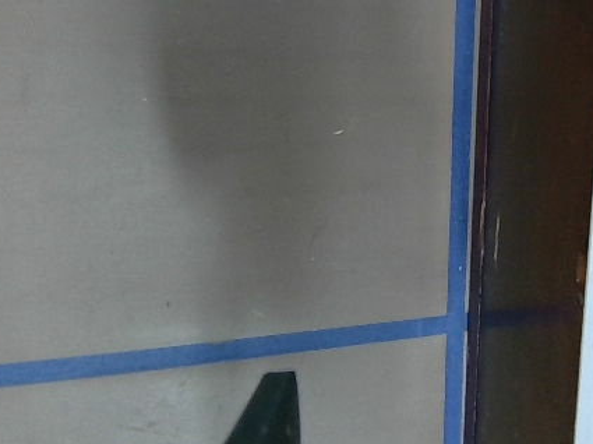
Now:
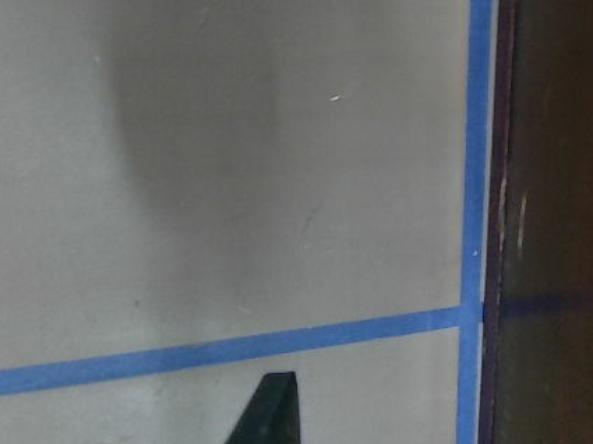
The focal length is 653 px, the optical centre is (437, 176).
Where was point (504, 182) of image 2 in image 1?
[483, 204]
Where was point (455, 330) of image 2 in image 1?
[442, 337]
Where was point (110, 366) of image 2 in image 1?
[144, 359]
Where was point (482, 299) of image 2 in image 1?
[466, 309]
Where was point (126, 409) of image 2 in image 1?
[155, 398]
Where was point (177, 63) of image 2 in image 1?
[209, 102]
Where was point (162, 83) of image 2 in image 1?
[196, 118]
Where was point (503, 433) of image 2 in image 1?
[484, 430]
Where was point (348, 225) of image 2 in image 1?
[349, 241]
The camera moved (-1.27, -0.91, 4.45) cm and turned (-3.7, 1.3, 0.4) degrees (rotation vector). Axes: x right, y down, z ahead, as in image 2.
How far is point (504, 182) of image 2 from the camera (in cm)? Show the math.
Match in image 1: (483, 204)
Lens distortion: small
Corrected for the turn = (483, 204) rotated by (3.7, -1.3, -0.4) degrees = (468, 162)
Disparity in x = 468 - 504 = -36 px
Pixels from centre = 468 - 437 = 31 px
Depth = (focal length × move right - pixels from centre × move ahead) / disparity = (653 × (-1.27) - 31 × 4.45) / (-36) = (-829.31 - 137.95) / (-36) = -967.26 / (-36) = 26.9 cm
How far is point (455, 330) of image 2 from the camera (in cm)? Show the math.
Match in image 1: (442, 337)
Lens distortion: small
Corrected for the turn = (442, 337) rotated by (3.7, -1.3, -0.4) degrees = (428, 293)
Disparity in y = 293 - 330 = -37 px
Pixels from centre = 293 - 176 = 117 px
Depth = (focal length × move down - pixels from centre × move ahead) / disparity = (653 × (-0.91) - 117 × 4.45) / (-37) = (-594.23 - 520.65) / (-37) = -1114.88 / (-37) = 30.1 cm
